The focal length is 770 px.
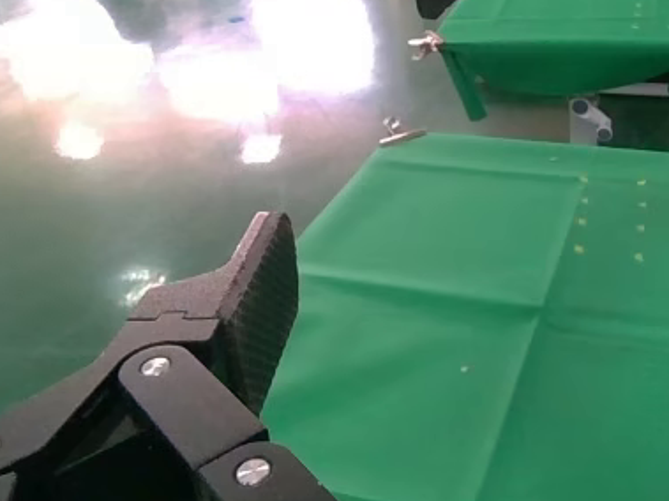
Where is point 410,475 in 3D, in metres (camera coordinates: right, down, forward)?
(0.068, 0.194, 0.678)

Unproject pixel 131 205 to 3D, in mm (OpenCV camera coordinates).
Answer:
(-589, -140, 2458)

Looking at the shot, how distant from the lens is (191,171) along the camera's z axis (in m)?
2.586

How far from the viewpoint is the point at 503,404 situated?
723mm

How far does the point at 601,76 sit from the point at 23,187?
74.99 inches

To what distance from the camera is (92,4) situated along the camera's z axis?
13.279ft

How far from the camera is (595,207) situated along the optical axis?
0.948 m

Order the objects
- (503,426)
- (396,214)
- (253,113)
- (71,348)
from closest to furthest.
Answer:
(503,426) → (396,214) → (71,348) → (253,113)

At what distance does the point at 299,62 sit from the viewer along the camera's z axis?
3.223m

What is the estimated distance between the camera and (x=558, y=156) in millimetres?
1059

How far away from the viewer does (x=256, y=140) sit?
2713 millimetres

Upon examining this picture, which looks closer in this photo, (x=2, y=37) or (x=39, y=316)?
(x=39, y=316)

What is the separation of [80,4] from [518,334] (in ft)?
12.489

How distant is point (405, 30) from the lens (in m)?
3.391

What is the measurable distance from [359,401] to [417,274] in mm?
194

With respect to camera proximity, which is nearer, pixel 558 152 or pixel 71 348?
pixel 558 152

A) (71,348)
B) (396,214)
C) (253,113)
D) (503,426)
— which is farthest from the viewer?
(253,113)

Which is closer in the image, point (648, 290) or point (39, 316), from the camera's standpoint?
point (648, 290)

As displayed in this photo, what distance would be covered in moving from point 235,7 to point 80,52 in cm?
74.0

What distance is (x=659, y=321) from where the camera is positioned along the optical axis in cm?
76.8

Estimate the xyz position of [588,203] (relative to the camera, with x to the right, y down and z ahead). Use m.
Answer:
(0.328, -0.059, 0.955)

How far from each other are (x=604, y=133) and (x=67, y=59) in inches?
103.70

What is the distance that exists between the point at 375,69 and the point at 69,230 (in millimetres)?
1321
